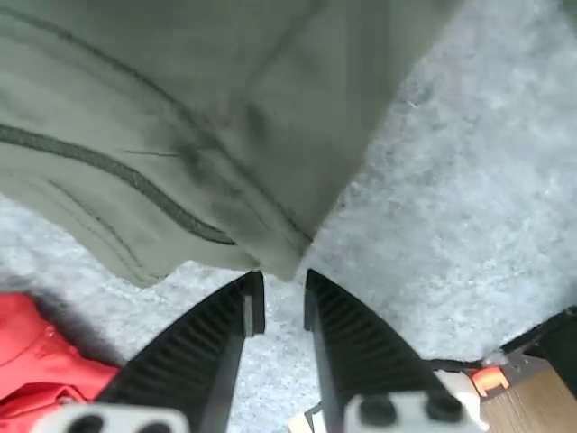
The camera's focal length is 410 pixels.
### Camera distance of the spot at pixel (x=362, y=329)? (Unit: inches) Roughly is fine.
4in

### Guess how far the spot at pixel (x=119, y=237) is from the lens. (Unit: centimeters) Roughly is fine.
16cm

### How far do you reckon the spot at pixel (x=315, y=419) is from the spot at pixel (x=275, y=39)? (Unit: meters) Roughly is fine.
0.23m

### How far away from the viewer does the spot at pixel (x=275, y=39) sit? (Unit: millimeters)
125mm

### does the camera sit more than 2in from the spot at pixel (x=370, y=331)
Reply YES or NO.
YES

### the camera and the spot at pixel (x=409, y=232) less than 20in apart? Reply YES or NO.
YES

